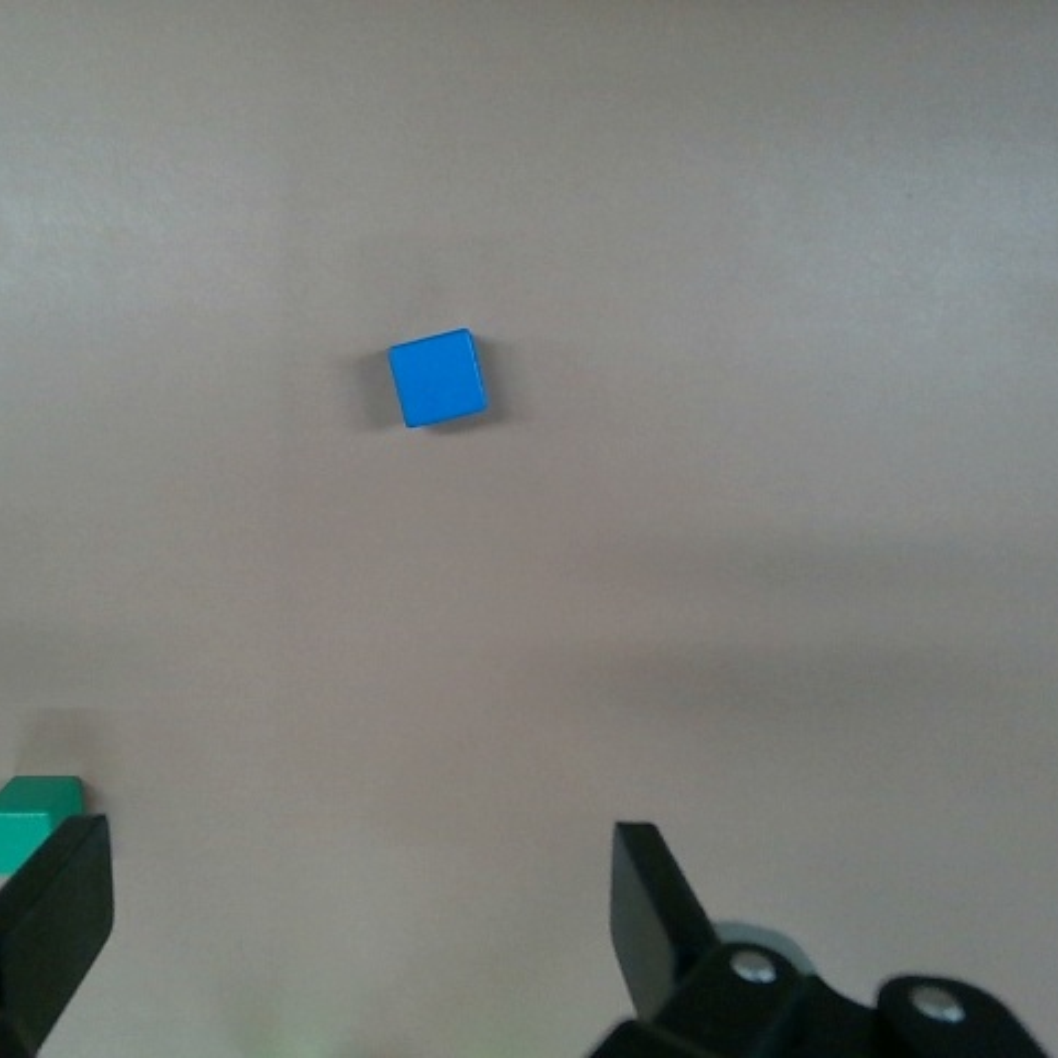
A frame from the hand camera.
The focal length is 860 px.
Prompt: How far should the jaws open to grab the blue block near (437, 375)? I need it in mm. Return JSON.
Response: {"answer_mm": 49}

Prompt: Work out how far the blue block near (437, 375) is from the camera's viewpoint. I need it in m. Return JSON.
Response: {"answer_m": 0.51}

